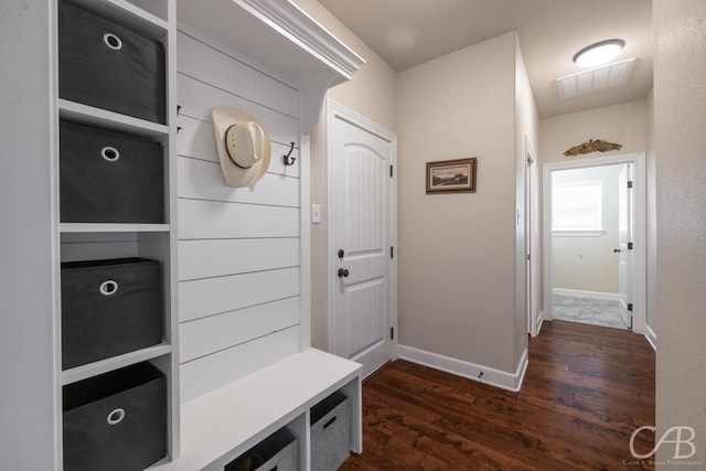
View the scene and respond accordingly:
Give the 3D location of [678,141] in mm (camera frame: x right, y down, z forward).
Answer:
(1051, -302, 959)

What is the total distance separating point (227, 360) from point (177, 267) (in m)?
0.65

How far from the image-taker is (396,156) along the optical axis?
2.72 m

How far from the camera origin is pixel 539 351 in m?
2.98

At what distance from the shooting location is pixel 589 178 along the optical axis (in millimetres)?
5238

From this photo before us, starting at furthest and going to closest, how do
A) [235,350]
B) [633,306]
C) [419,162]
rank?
[633,306], [419,162], [235,350]

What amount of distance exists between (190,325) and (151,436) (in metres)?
0.43

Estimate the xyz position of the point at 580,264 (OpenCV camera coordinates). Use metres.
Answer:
(4.07, 0.51, 5.31)

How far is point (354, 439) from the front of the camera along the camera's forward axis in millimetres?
1580

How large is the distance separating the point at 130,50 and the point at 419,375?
2.59m

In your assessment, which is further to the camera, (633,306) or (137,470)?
(633,306)

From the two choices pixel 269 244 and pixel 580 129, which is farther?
pixel 580 129

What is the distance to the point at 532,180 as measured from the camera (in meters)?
3.42

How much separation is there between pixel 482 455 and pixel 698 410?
1.03m

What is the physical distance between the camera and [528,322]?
10.9 ft

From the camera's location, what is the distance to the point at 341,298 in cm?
209

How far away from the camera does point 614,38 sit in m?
2.29

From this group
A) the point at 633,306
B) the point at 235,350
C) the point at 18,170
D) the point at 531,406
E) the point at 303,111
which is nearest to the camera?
the point at 18,170

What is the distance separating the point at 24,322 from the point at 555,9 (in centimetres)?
298

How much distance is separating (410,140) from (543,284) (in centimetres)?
280

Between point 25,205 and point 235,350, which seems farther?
point 235,350

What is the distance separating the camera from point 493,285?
7.50ft

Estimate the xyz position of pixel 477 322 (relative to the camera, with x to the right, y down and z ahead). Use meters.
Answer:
(0.99, 0.69, 2.37)
